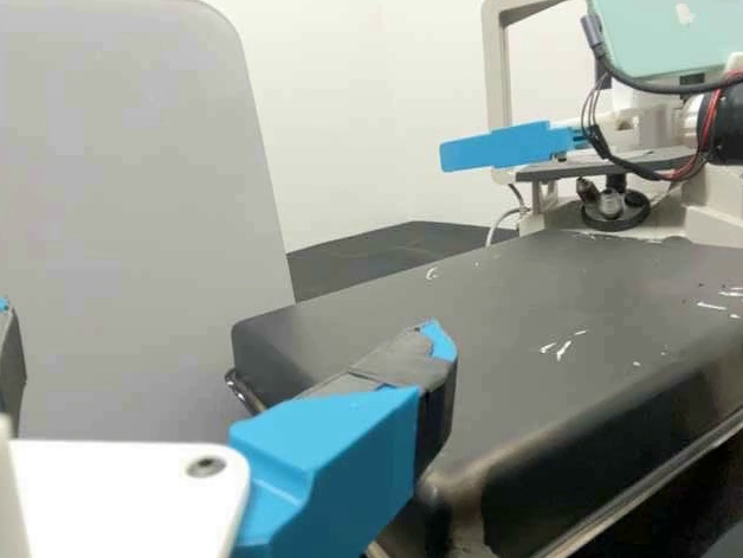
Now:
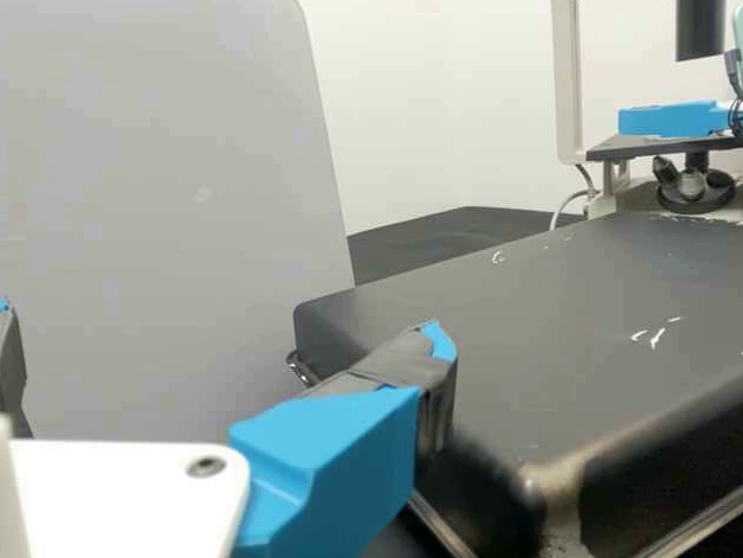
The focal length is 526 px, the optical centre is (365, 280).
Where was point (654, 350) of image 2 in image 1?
[560, 361]
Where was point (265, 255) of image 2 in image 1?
[202, 273]
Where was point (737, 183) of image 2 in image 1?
[652, 202]
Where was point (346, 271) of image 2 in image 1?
[285, 289]
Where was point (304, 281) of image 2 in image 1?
[243, 298]
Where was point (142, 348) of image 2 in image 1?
[72, 369]
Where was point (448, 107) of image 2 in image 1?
[395, 124]
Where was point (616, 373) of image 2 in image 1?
[524, 384]
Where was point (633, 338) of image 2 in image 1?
[542, 350]
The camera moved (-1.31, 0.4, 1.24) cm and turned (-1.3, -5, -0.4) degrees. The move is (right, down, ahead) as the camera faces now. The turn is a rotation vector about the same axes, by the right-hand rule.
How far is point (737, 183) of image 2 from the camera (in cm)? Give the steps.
In image 1: (652, 202)
Lens distortion: too large to triangulate
Depth: about 58.6 cm
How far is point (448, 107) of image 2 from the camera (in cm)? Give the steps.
In image 1: (395, 124)
Lens distortion: small
With the camera's turn undone = (395, 124) rotated by (1.3, 5, 0.4) degrees = (443, 110)
Parallax in x = 443 - 448 = -5 px, too small to triangulate
Depth: about 140.0 cm
